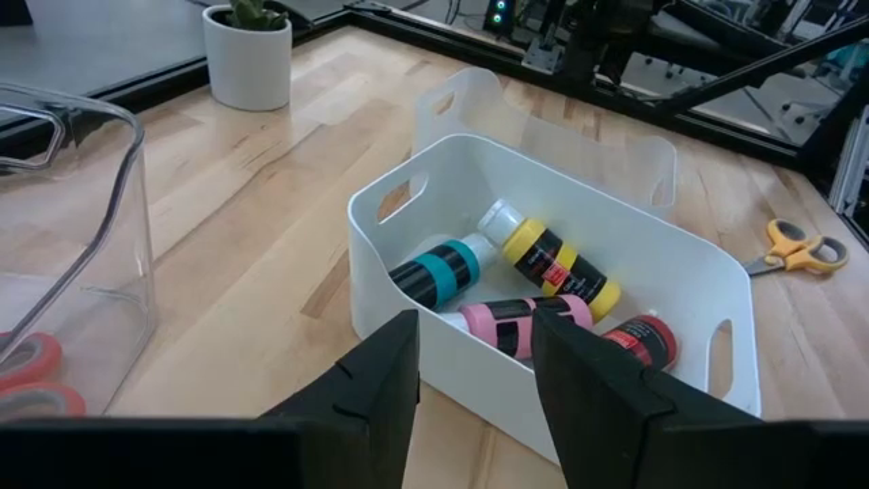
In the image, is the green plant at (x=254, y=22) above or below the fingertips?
The green plant at (x=254, y=22) appears above the fingertips in the image.
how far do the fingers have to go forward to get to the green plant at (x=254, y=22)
Around 33.8 cm to go.
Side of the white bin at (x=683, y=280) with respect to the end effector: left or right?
Going by the photo, right.
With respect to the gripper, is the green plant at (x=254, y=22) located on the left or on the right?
Left for the green plant at (x=254, y=22).
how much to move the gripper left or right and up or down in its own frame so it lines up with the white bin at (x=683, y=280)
It's 13.7 cm right and 5.2 cm down.
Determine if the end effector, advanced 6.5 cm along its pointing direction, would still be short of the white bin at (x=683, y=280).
yes
